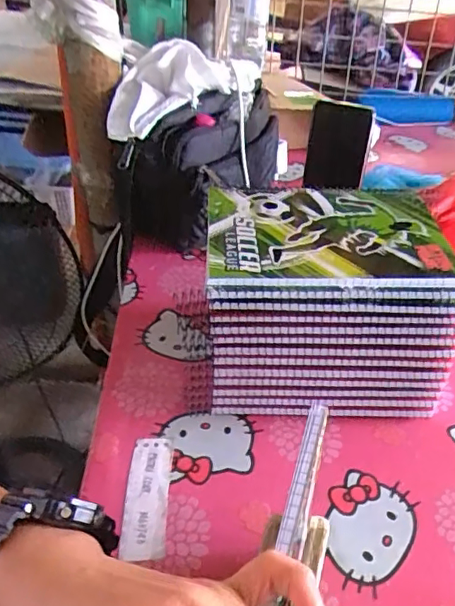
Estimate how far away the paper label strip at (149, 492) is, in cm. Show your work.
Endpoints: (150, 438), (140, 562)
Real size ≈ 9.8 cm
Apparent size = √((150 - 140)² + (562 - 438)²) = 124 px
Focal length ≈ 540 px
Distance from the camera = focal length × real size / apparent size = 540 × 9.8 / 124 = 42.7 cm
